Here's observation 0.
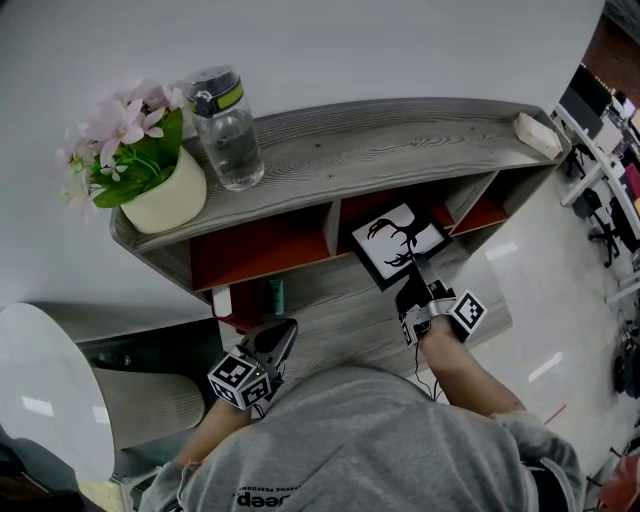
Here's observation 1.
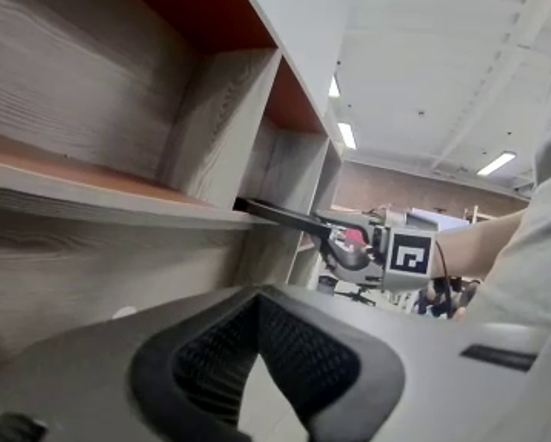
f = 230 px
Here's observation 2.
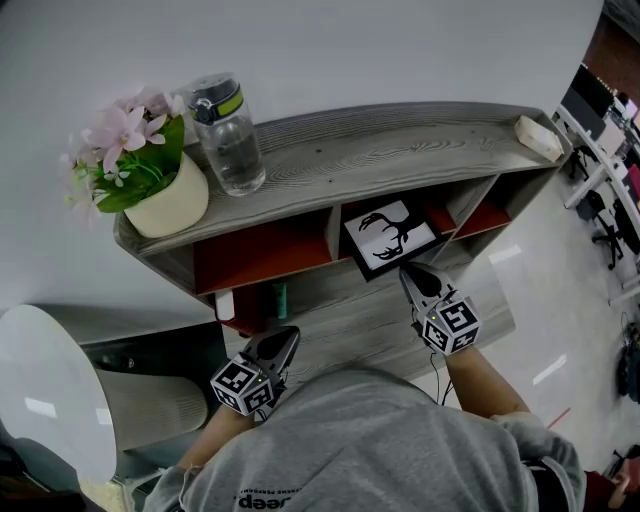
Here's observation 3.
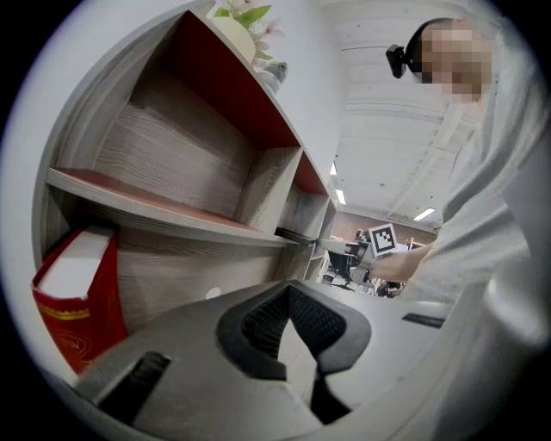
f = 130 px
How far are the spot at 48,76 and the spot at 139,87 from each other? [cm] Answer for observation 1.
10.6 centimeters
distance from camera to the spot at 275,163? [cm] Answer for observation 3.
The depth is 28.4 centimeters.
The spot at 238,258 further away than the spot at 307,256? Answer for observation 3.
no
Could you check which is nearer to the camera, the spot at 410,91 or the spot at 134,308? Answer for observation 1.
It looks like the spot at 134,308 is nearer.
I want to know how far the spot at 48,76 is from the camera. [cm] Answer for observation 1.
Looks like 12.2 centimeters.
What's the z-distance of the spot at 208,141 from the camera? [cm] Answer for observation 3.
Roughly 21.9 centimeters from the viewpoint.
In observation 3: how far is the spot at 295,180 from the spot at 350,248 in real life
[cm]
Looks like 30.4 centimeters.
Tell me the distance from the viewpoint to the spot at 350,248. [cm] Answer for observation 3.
It's 27.6 centimeters away.
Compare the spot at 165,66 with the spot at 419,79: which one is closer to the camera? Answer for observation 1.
Going with the spot at 165,66.
